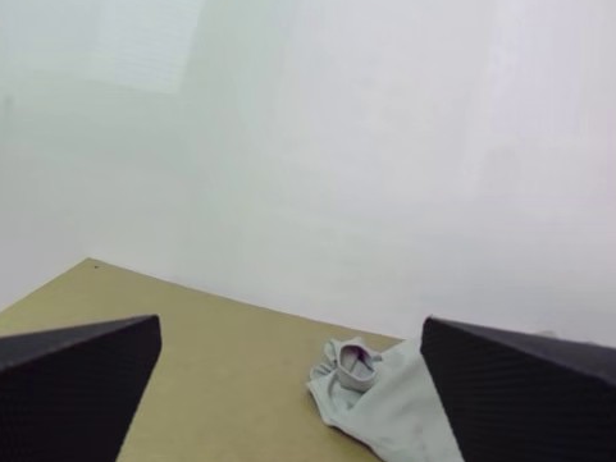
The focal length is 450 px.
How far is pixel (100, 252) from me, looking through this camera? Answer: 55.2 centimetres
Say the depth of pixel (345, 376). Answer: 36.8 centimetres
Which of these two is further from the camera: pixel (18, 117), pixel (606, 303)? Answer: pixel (606, 303)
